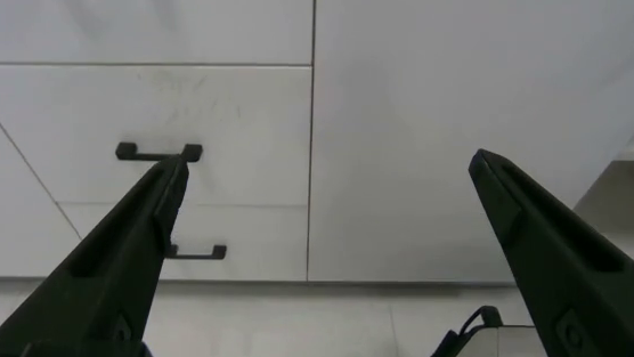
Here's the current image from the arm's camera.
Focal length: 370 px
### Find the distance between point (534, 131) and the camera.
approximately 457 millimetres

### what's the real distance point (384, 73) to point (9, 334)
approximately 382 millimetres

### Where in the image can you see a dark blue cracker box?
The camera can't see the dark blue cracker box from here.

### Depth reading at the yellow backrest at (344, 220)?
This image doesn't seem to have a yellow backrest in it.

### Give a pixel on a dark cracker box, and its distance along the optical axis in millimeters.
The camera can't see the dark cracker box from here.

